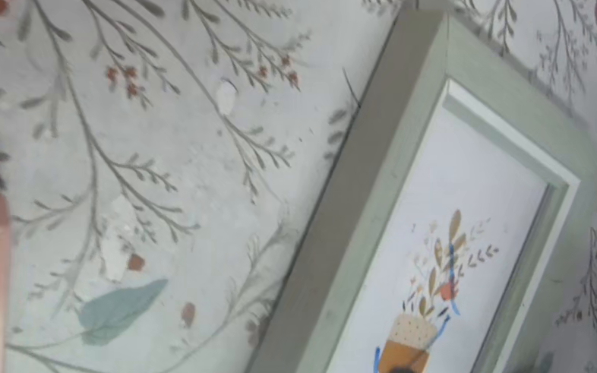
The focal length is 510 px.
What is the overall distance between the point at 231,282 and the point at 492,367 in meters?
0.153

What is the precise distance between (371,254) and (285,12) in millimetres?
90

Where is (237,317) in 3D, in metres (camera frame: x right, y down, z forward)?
(-0.024, 0.043, 0.189)

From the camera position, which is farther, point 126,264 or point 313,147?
point 313,147

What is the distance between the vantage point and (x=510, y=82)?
0.771 ft

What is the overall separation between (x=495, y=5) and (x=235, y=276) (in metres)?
0.146

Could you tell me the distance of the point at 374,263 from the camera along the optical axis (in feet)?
0.703

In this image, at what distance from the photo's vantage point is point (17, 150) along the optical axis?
0.130 meters

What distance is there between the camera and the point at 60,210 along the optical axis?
14.2 centimetres

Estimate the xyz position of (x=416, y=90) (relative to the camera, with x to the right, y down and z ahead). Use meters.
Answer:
(0.040, -0.033, 0.194)

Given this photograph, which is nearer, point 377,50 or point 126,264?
point 126,264

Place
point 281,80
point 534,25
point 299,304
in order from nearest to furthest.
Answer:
point 281,80
point 299,304
point 534,25

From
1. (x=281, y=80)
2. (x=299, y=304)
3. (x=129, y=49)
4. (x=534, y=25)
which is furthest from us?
(x=534, y=25)

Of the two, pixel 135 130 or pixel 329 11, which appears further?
pixel 329 11

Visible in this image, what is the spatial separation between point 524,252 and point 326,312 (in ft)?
0.396

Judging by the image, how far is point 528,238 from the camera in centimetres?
27.2

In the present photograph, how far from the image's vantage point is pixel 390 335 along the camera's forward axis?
0.769 feet

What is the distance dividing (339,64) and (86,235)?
0.102 m

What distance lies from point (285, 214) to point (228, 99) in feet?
0.153

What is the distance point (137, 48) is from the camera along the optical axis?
0.142 meters

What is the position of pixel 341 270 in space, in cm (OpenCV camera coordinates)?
(1.3, 2.7, 19.5)

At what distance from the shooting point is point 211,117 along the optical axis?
0.162m

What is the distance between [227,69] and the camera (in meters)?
0.161
